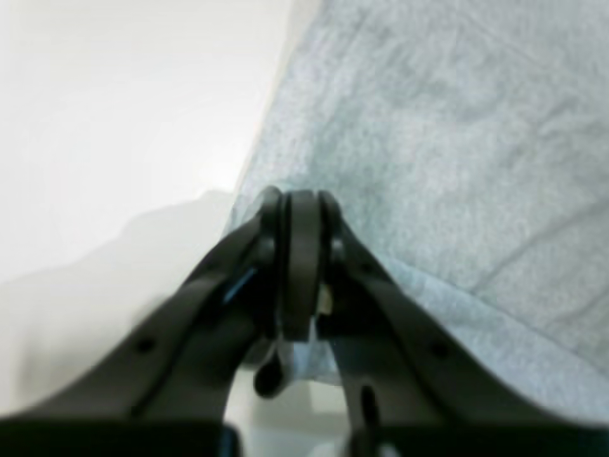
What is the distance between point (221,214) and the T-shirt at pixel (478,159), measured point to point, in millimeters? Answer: Roughly 156 millimeters.
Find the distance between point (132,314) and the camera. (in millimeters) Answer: Roughly 121 millimeters from the viewpoint.
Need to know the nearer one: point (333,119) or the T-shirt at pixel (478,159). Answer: I'd say point (333,119).
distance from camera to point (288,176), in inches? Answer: It's roughly 5.9 inches from the lens.
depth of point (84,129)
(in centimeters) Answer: 11.4 centimeters.
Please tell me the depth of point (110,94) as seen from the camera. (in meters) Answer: The camera is 0.117 meters from point (110,94).
